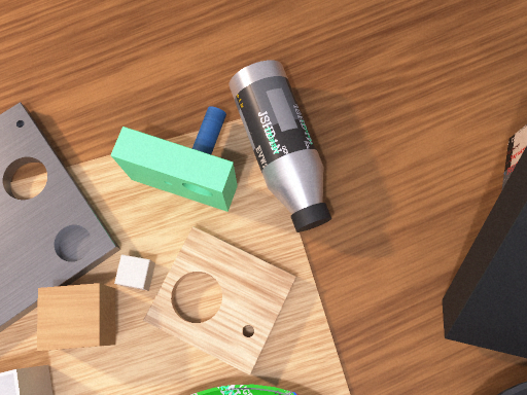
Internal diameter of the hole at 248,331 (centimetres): 0.9
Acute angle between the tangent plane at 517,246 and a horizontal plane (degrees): 55
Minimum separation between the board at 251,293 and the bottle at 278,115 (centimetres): 3.2
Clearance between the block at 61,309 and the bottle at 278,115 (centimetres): 14.6
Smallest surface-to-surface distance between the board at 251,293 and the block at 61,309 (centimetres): 2.5
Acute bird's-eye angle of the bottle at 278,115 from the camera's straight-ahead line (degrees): 19
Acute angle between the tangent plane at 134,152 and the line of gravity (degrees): 90
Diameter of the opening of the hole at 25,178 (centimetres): 3.7
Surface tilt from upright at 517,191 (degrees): 0
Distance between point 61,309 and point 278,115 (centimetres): 21.8
